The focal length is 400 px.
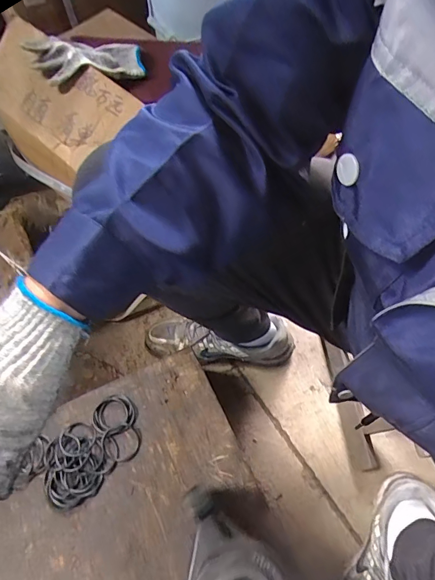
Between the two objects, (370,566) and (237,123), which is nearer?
(237,123)

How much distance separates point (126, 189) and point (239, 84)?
101mm

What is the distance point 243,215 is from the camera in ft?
0.94

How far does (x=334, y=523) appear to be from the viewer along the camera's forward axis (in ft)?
2.05

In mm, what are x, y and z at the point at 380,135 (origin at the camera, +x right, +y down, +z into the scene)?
(77, -73, 186)

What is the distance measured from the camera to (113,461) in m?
0.56

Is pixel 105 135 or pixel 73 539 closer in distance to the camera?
pixel 73 539

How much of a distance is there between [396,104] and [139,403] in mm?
527

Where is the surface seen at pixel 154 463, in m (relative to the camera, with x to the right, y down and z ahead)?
(-0.089, 0.245, 0.560)

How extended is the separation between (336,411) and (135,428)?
363 millimetres

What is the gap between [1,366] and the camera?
21.2cm

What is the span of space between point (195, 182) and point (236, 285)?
155 mm

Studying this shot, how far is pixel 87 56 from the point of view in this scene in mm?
661

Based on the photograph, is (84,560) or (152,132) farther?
(84,560)

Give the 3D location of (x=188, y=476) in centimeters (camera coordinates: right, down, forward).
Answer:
(-4.0, 26.1, 55.2)

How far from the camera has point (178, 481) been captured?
0.55 m

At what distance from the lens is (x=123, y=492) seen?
1.794ft

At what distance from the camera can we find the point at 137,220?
24.6cm

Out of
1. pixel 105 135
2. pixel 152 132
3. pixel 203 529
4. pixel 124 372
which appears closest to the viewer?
pixel 152 132

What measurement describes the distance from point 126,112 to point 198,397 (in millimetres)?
448

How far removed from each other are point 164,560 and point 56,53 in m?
0.77

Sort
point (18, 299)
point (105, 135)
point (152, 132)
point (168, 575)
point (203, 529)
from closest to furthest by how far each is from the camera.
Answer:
point (18, 299) < point (152, 132) < point (203, 529) < point (168, 575) < point (105, 135)

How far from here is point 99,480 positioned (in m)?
0.55
